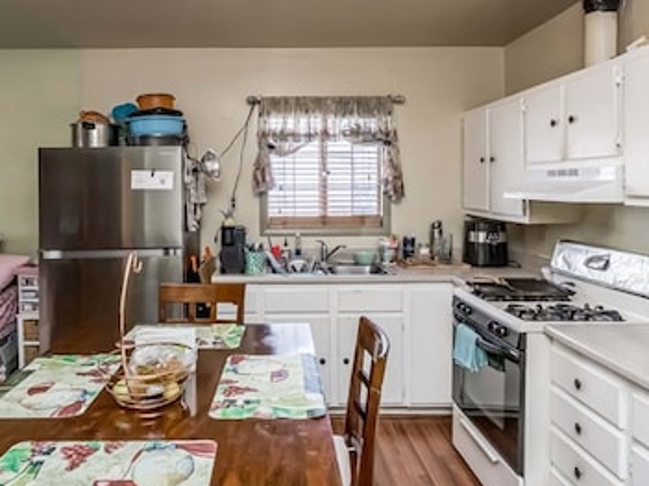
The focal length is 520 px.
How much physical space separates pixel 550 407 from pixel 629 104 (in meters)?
1.27

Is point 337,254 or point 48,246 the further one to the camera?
point 337,254

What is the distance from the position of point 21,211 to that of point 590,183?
3.77m

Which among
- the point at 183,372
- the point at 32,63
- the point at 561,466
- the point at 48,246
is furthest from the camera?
the point at 32,63

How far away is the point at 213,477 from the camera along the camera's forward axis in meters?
1.10

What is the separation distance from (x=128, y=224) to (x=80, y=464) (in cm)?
223

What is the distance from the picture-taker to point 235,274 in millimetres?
3466

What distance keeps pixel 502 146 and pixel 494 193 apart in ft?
0.98

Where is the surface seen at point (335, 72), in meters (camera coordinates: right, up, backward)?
(0.07, 1.30, -3.94)

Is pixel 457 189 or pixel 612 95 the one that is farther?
pixel 457 189

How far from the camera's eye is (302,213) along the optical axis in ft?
13.1

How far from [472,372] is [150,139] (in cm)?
241

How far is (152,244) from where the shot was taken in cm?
317

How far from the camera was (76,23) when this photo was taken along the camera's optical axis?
3069 mm

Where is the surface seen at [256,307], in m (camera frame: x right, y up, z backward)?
(-0.45, -0.41, -3.34)

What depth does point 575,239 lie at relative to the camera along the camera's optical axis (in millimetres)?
3184

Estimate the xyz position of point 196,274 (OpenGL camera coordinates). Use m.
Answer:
(-0.87, -0.21, -3.45)

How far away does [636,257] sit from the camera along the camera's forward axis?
249 centimetres

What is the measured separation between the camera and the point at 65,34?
130 inches

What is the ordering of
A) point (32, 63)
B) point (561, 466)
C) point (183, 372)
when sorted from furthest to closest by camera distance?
point (32, 63), point (561, 466), point (183, 372)

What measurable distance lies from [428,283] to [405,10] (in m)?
1.69

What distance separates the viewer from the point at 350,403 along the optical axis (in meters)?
1.79

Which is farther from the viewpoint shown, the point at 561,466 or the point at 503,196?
the point at 503,196
